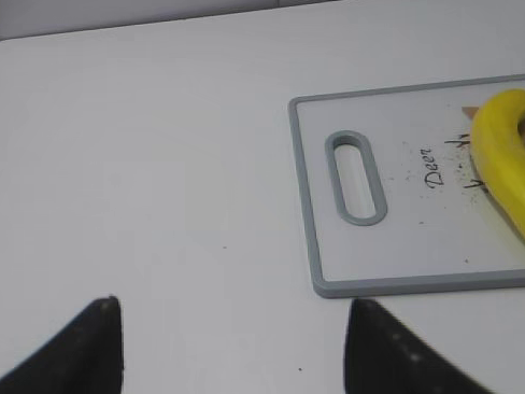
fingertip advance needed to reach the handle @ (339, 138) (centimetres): 38
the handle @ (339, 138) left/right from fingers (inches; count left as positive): -4
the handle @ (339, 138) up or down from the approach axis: down
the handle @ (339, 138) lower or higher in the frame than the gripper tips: higher
